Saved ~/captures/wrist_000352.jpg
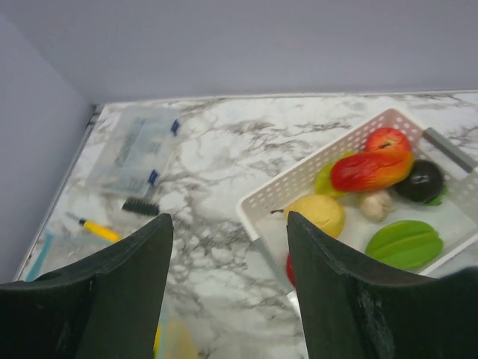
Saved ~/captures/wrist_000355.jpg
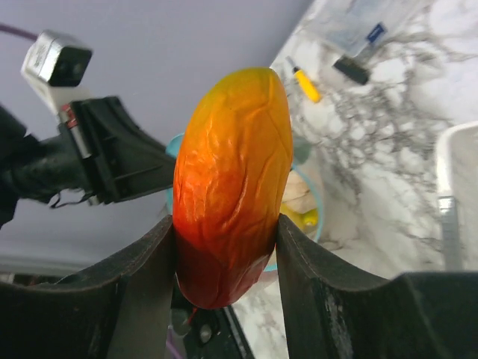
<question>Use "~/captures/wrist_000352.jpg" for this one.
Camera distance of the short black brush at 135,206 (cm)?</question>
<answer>55.4 cm</answer>
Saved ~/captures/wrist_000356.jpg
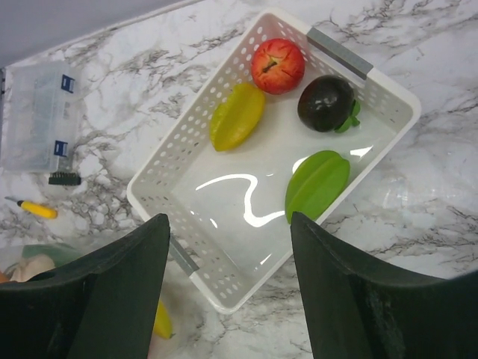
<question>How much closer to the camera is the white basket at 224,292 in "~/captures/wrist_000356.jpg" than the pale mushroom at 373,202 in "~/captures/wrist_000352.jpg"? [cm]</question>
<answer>7.3 cm</answer>
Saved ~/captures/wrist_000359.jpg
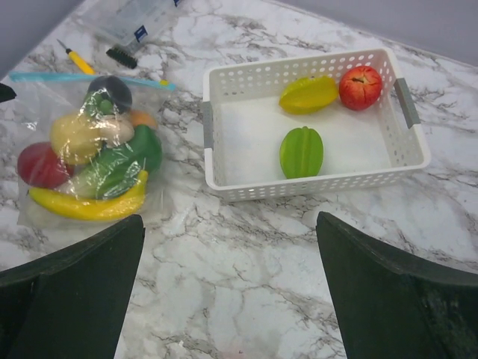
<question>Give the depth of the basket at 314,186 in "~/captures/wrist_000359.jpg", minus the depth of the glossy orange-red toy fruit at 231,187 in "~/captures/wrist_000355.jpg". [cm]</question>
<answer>30.3 cm</answer>
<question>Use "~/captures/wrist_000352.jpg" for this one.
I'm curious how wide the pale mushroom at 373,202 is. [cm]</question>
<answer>4.4 cm</answer>
